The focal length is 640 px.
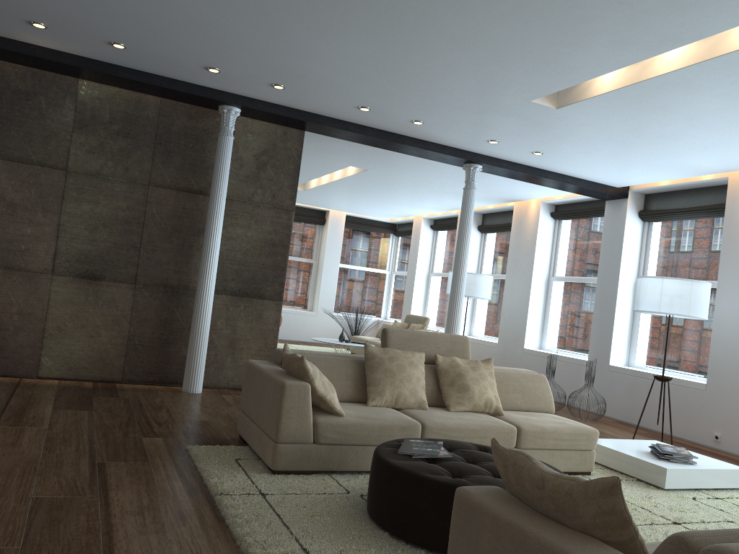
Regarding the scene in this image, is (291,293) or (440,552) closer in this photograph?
(440,552)

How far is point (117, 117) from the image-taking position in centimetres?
631

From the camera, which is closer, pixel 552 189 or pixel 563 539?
pixel 563 539

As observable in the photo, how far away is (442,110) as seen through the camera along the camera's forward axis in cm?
602

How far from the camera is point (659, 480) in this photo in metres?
4.74

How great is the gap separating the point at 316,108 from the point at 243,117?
860 millimetres

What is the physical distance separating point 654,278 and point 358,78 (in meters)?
3.53

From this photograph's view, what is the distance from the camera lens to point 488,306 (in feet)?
38.1

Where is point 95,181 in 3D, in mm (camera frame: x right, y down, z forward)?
(-2669, -932, 6237)

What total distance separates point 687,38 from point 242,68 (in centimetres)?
349

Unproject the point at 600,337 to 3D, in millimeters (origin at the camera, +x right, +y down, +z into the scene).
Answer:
(3105, 811, 8617)

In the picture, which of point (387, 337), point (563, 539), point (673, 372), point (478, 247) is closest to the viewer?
point (563, 539)

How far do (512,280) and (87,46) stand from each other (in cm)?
722

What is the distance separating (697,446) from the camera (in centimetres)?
692

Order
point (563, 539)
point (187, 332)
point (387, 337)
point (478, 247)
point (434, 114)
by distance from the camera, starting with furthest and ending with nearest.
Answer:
point (478, 247) → point (187, 332) → point (434, 114) → point (387, 337) → point (563, 539)

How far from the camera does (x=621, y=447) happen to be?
17.4ft

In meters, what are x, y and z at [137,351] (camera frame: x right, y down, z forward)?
(-2.33, 0.75, 6.43)

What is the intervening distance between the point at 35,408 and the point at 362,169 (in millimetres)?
5846

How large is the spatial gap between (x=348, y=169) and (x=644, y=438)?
5.71m

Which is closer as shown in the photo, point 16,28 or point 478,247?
point 16,28

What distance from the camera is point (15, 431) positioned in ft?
13.7

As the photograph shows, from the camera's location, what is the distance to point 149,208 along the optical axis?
6.45 metres

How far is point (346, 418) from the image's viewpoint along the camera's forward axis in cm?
409
